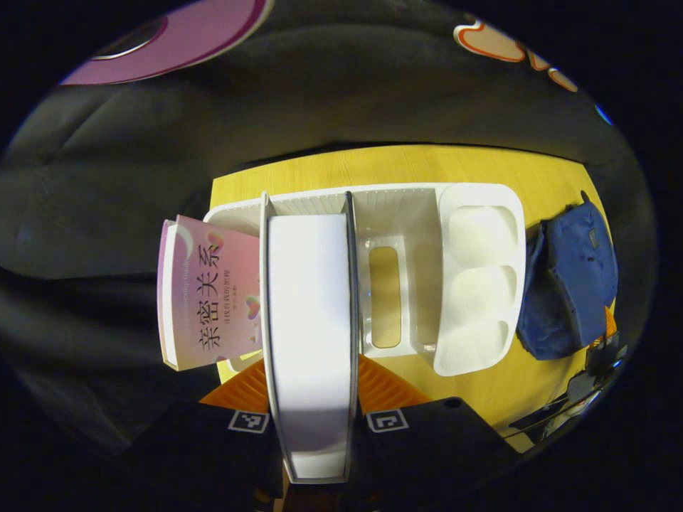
| 3D distance between point (447, 247) and point (371, 407) | 177 millimetres |
| deeper of point (447, 247) and point (214, 183) | point (214, 183) |
| point (298, 360) z-depth | 88 millimetres |
| depth order point (371, 407) vs point (462, 123) - farther | point (462, 123) |
| nearer to lens (point (279, 370) / point (450, 136)) | point (279, 370) |
